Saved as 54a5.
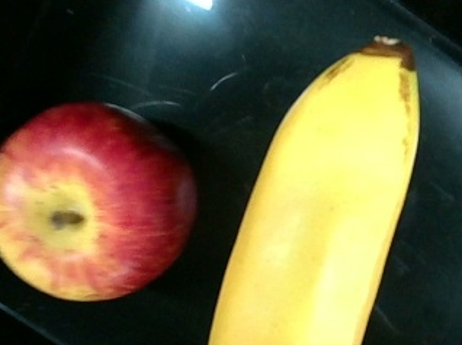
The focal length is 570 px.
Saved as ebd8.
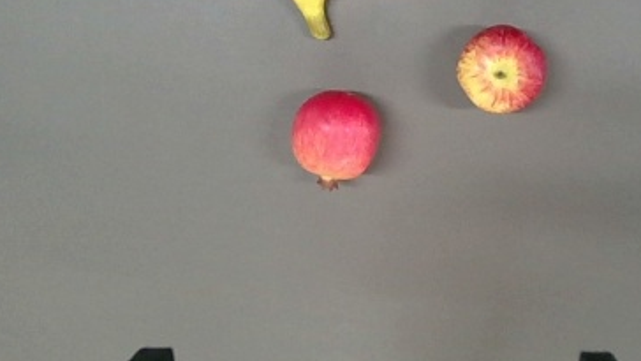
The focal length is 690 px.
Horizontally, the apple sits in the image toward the right.
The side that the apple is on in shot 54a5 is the left.
